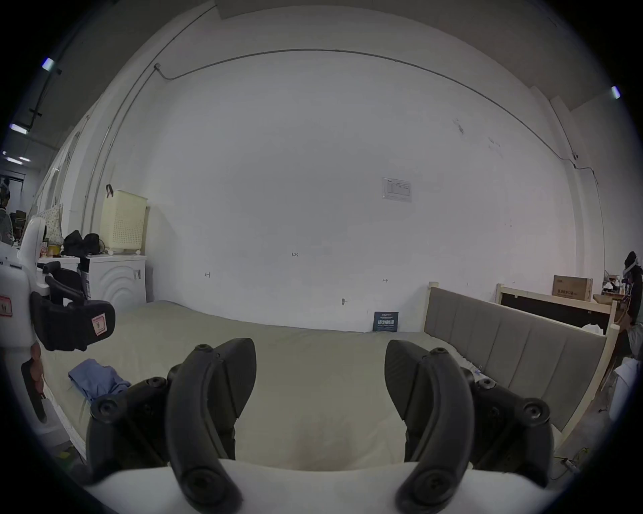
1. Does point <340, 417> fall at a range of less than 1 ft from the camera?
(1) No
(2) Yes
1
2. what depth is point <228, 311> at
(1) 2.0 ft
(2) 3.9 ft
2
3. is the camera less than 2.3 ft away from point <217, 250>
(1) Yes
(2) No
2
4. Depth estimate for point <221, 166>, please.
(1) 1.5 ft
(2) 2.4 ft
(3) 4.0 ft
(4) 6.5 ft
3
5. camera to point <279, 116> distance pls
(1) 7.6 ft
(2) 4.0 ft
2
